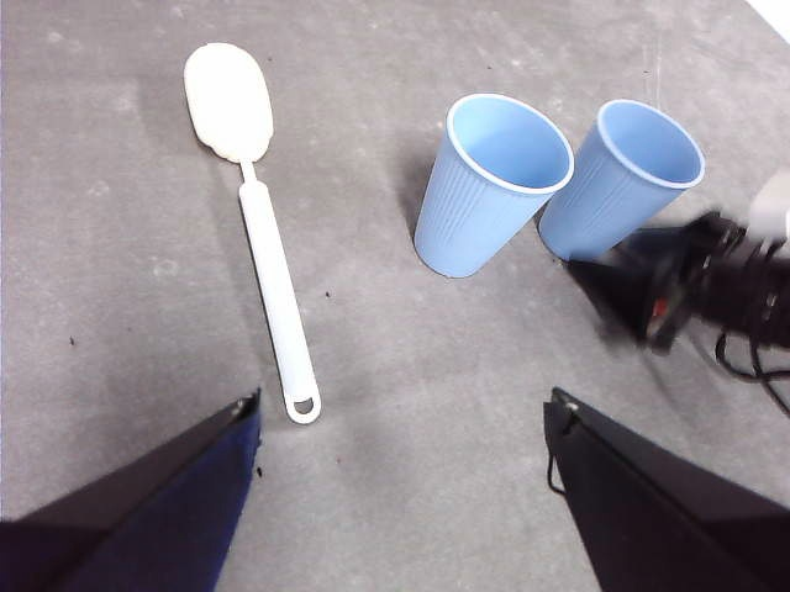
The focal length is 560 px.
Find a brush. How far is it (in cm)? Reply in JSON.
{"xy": [266, 264], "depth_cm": 34.6}
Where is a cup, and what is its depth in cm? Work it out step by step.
Pixel: (620, 179)
Opposite edges: (582, 144), (643, 223)
Apparent size = sqrt((643 - 582)**2 + (223 - 144)**2) = 100 px
Actual size ~ 7.1 cm
Distance from the camera = focal length * actual size / apparent size = 560 * 7.1 / 100 = 39.8 cm
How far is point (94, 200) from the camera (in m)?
0.356
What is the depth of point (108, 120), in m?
0.395
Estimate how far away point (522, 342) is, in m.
0.396
